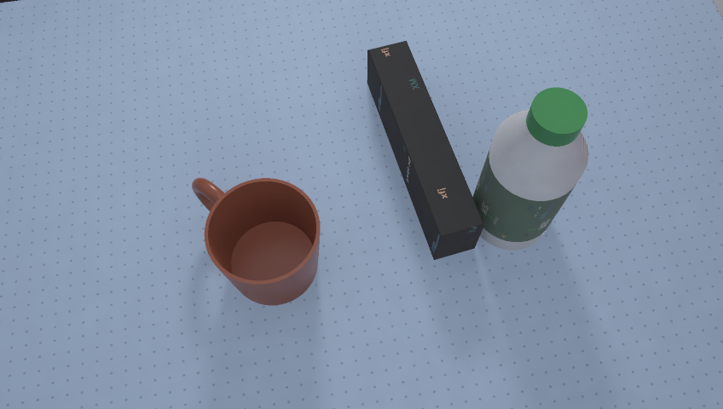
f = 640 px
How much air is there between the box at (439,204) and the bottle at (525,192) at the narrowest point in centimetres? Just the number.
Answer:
0.5
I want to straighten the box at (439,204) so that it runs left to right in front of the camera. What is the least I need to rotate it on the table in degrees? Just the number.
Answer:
73
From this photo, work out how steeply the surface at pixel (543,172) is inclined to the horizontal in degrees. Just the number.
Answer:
60
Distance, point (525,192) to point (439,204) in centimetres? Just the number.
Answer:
6.4
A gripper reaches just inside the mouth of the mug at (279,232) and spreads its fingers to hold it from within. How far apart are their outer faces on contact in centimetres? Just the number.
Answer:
6.7
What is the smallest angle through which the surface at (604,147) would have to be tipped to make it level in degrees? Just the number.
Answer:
0
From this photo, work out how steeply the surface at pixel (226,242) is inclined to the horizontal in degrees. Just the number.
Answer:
85
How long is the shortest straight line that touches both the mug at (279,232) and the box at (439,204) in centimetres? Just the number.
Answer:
7.3
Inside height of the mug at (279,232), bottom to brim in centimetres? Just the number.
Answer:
5.3
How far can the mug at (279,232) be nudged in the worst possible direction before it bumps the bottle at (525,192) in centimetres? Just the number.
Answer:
10.8
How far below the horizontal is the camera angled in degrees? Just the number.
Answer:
64
